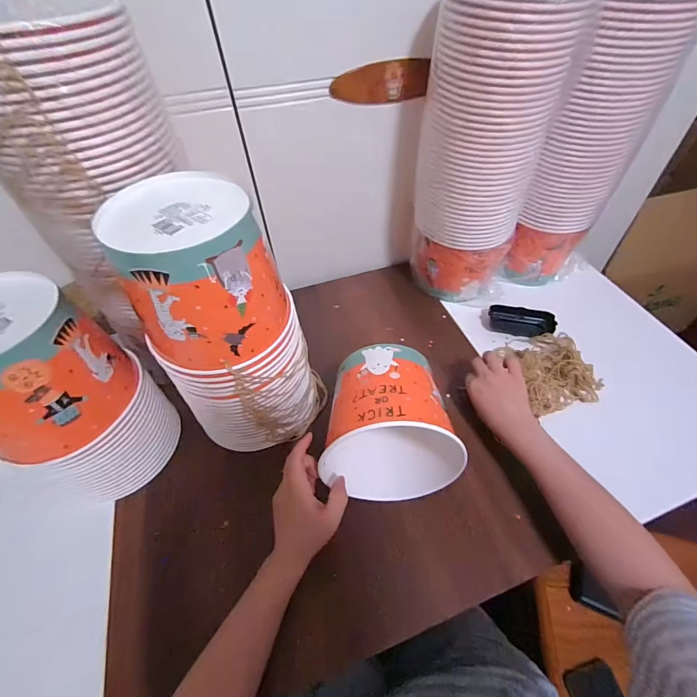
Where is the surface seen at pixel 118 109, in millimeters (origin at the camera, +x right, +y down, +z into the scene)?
(-205, -214, 345)

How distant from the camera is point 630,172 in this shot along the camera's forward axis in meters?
0.868

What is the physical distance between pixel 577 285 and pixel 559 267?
0.055 m

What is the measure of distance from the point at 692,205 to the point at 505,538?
1714 mm

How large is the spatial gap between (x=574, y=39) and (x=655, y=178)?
64.7 centimetres

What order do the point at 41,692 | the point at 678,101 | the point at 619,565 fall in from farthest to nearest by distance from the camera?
1. the point at 678,101
2. the point at 41,692
3. the point at 619,565

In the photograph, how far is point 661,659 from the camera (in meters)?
0.270

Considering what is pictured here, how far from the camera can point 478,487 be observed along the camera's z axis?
18.48 inches

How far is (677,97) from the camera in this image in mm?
738

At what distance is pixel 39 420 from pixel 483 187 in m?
0.597

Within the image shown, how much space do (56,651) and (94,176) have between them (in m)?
0.611

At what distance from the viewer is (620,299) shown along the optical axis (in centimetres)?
67.2

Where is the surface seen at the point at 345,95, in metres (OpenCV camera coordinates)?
(-0.002, -0.357, 0.523)

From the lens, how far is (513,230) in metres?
0.592

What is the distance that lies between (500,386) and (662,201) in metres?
1.635

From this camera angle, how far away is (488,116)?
475mm

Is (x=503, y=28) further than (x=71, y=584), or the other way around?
(x=71, y=584)

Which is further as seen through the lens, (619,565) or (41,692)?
(41,692)

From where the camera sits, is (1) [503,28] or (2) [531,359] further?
(2) [531,359]

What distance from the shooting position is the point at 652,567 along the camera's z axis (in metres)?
0.342

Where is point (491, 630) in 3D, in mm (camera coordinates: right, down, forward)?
(195, 384, 495)

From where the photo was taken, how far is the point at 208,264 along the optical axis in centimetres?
30.9

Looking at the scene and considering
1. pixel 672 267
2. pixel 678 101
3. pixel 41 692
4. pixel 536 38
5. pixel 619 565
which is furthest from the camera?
pixel 672 267
